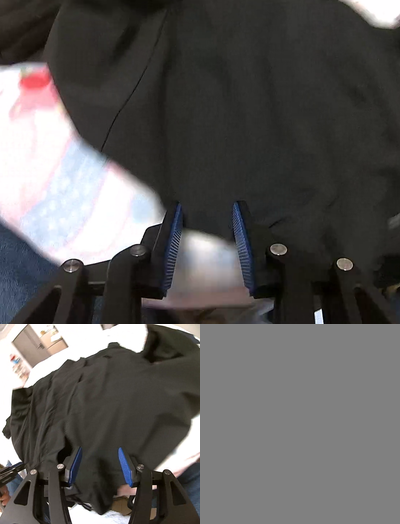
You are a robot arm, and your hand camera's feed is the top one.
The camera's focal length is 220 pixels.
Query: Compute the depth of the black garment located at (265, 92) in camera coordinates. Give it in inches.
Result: 6.5 in
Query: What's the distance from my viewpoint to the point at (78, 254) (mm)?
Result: 154 mm
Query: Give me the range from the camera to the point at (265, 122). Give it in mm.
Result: 162 mm
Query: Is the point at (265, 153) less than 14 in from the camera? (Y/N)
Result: Y
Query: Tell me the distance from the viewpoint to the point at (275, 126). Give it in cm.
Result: 16.2 cm
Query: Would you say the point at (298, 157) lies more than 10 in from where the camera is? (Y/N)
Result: N
